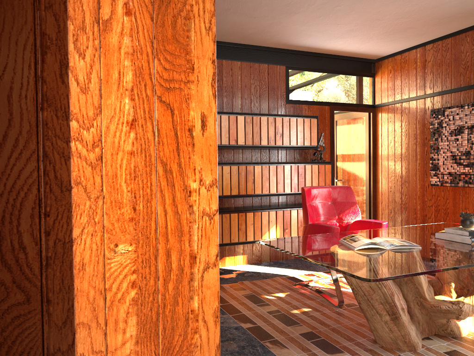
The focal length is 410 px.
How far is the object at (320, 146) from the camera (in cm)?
499.7
